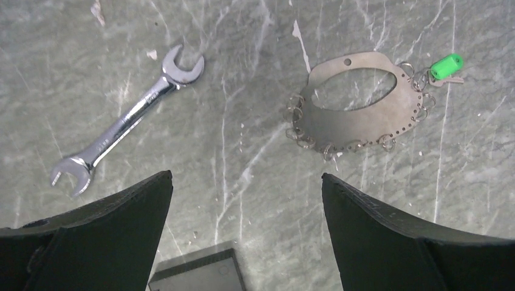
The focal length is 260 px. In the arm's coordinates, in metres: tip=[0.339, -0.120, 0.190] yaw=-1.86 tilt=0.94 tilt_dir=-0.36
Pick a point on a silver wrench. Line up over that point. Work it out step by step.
Silver wrench: pixel (124, 124)
Going straight down, the gripper lands at: (237, 168)
Gap right in the picture: about -0.134 m
Gap up in the picture: about 0.050 m
Picture right, in the arm's axes = (cos(yaw), sin(yaw)) = (cos(-1.86), sin(-1.86)) = (-0.285, -0.958)
Picture up, in the arm's axes = (-sin(yaw), cos(yaw)) = (0.958, -0.285)
Move = gap right * picture right + gap up * picture up = -0.134 * (-0.285, -0.958) + 0.050 * (0.958, -0.285) = (0.086, 0.114) m
Target = tip + move = (0.339, -0.120) + (0.086, 0.114) = (0.425, -0.006) m
Length of the move = sqrt(0.086^2 + 0.114^2) = 0.143 m
Already lined up (within 0.02 m)? 0.143 >= 0.02, so no
